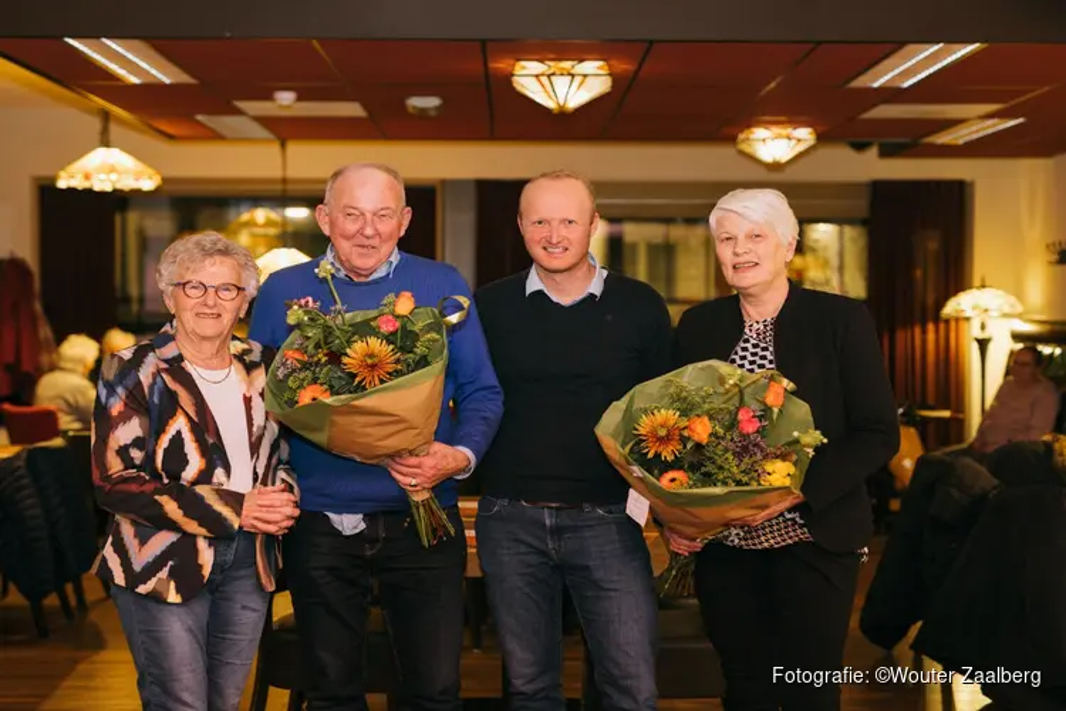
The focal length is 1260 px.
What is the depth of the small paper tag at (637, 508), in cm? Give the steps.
Opposite edges: (630, 488), (643, 528)
Physical span ≈ 9.5 cm
Span in pixels = sqrt((643 - 630)^2 + (528 - 488)^2) = 42 px
Distance from the camera = focal length * physical span / span in pixels = 1260 * 9.5 / 42 = 285.0 cm
